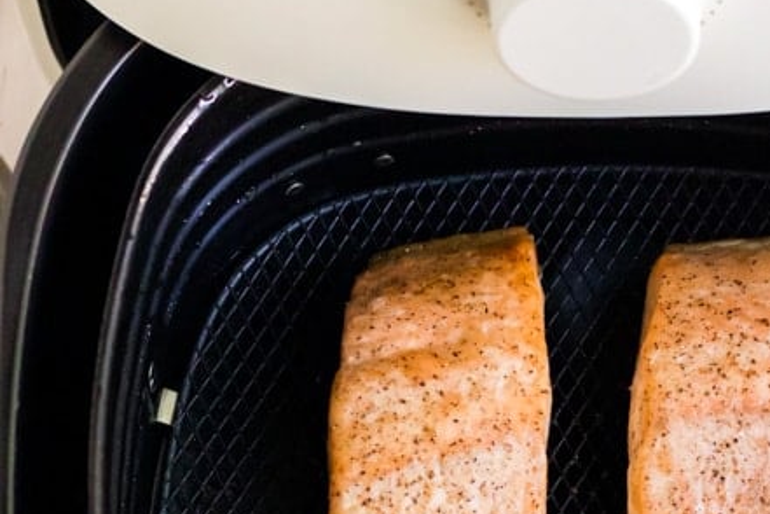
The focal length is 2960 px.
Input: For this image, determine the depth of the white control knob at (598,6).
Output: 24.0 inches
